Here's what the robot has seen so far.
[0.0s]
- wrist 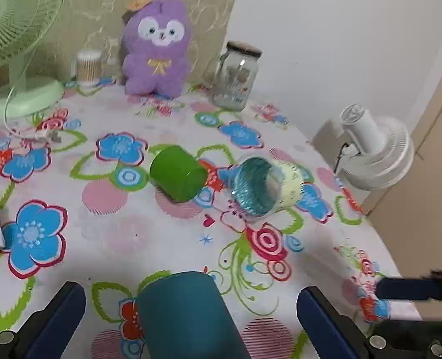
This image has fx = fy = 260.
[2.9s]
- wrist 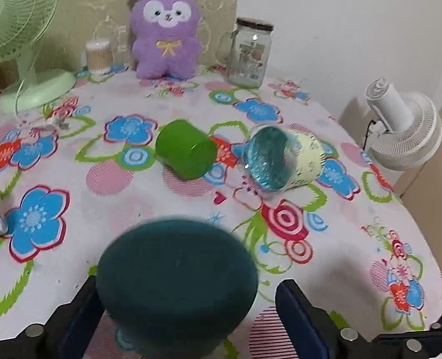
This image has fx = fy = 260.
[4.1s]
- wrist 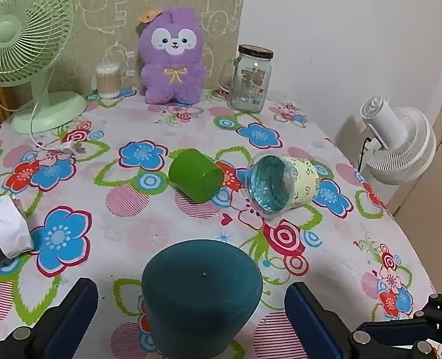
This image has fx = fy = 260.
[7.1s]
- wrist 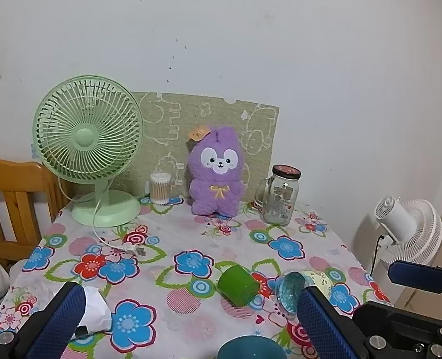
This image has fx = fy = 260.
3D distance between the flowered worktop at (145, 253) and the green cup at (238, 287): 19.9 cm
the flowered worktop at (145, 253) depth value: 45.4 cm
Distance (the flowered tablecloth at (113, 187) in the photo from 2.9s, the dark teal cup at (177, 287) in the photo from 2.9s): 19.7 cm
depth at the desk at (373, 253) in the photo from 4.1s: 29.1 cm
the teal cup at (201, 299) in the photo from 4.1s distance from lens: 10.8 cm
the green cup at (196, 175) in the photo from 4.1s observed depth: 28.0 cm
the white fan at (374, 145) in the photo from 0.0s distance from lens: 69.3 cm
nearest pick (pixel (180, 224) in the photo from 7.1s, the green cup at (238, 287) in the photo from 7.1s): the green cup at (238, 287) in the photo from 7.1s
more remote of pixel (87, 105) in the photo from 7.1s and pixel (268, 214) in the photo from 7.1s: pixel (268, 214) in the photo from 7.1s
